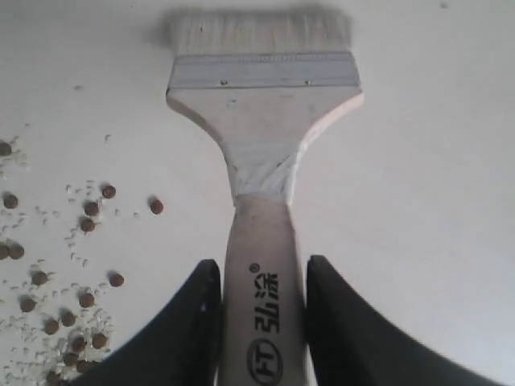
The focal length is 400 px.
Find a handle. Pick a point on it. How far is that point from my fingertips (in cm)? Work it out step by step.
Where the fingertips would meet: at (260, 288), depth ≈ 12.0 cm
Handle: at (263, 345), depth ≈ 9.8 cm
Ahead = object depth - fingertip depth = 9.8 - 12.0 = -2.2 cm
Right of the fingertips ≈ 0.0 cm
Down from the fingertips ≈ 0.8 cm
Distance = √(ahead² + right² + down²) = √((-2.2)² + 0.0² + 0.8²) = 2.3 cm
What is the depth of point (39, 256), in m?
0.24
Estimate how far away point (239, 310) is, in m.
0.10
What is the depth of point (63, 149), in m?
0.23
